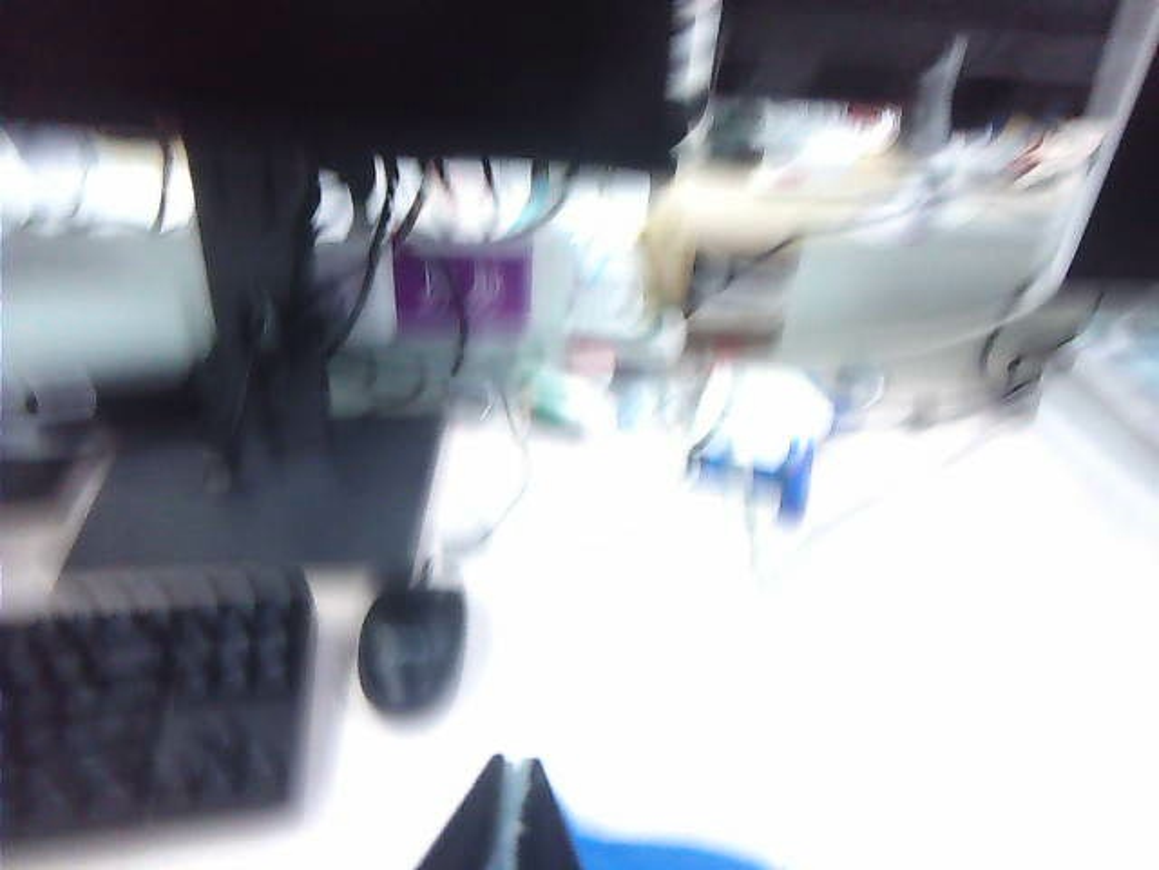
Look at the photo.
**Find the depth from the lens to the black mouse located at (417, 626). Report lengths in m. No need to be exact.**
0.47m.

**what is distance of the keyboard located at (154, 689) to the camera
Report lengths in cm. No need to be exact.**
42cm.

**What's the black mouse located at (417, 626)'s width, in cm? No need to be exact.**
6cm.

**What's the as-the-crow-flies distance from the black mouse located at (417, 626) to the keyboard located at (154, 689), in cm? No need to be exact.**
13cm.

